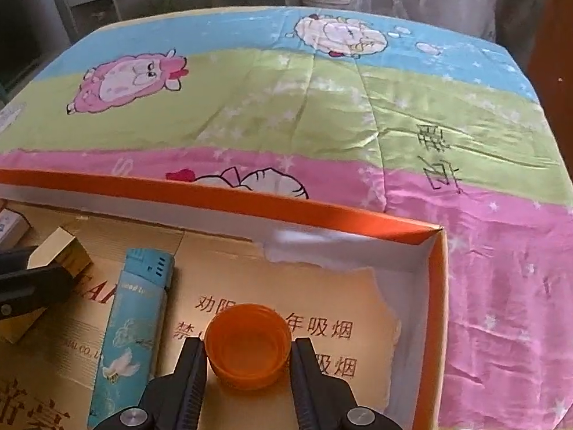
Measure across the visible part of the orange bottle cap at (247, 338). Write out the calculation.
Real span ≈ 3.1 cm
Edge pixels: (240, 391), (253, 303)
Span in the image = √((253 − 240)² + (391 − 303)²) = 89 px
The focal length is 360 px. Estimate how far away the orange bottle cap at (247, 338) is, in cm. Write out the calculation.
Depth = focal length × real span / span in the image = 360 × 3.1 / 89 = 12.5 cm
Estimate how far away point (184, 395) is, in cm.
8.5
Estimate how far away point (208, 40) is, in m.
0.302
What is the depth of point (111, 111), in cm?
25.2
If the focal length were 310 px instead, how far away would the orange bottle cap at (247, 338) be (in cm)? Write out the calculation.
Depth = focal length × real span / span in the image = 310 × 3.1 / 89 = 10.8 cm
